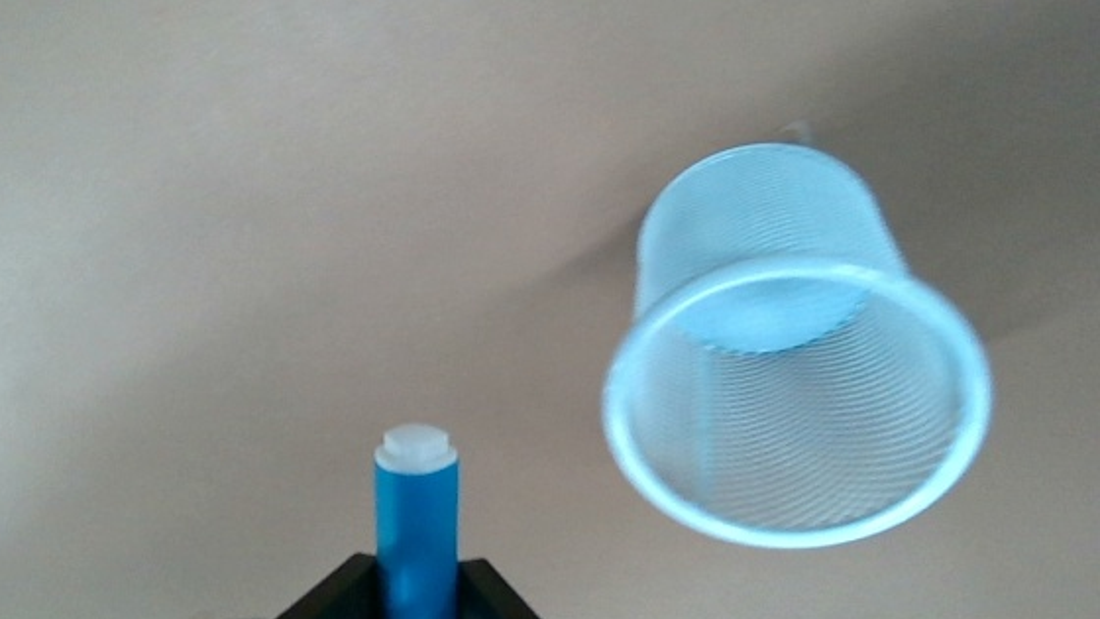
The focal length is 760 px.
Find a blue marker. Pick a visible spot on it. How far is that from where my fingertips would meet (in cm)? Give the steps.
Where the fingertips would meet: at (426, 592), depth ≈ 16.4 cm
Blue marker: at (417, 606), depth ≈ 14.3 cm
Forward = object depth - fingertip depth = 14.3 - 16.4 = -2.1 cm
Right of the fingertips ≈ 0.0 cm
Down from the fingertips ≈ -0.5 cm
Distance = sqrt(forward^2 + right^2 + down^2) = sqrt((-2.1)^2 + 0.0^2 + (-0.5)^2) = 2.2 cm
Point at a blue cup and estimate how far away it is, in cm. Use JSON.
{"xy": [796, 399], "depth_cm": 25.7}
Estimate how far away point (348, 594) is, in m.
0.137
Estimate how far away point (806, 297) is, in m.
0.270
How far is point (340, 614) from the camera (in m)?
0.133
